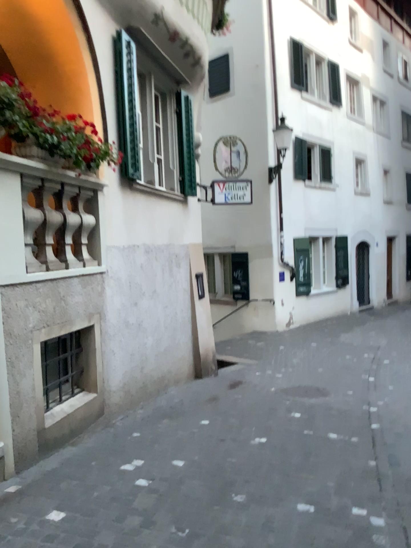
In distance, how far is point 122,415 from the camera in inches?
187

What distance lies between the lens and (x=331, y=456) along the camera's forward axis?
3.84 m

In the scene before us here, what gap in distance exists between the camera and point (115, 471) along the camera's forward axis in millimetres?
3367

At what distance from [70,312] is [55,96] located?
2.19 metres

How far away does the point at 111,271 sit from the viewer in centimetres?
480

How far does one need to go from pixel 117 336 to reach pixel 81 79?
8.74 ft

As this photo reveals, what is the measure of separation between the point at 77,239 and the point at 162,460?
2.10 metres

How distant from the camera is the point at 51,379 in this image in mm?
3906

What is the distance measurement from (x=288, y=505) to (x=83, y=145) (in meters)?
3.17

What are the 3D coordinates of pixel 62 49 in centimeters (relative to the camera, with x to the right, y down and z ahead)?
(-136, -209, 432)

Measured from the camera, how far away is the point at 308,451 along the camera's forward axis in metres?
3.91

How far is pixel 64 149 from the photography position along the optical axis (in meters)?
3.66

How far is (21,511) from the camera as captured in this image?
2.69m

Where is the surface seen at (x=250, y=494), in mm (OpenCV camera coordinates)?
(309, 1526, 3047)

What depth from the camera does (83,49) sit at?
443cm

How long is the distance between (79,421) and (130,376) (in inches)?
37.1

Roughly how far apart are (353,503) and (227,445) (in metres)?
1.27

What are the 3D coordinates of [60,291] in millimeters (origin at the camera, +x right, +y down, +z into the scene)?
(-1243, 199, 3885)
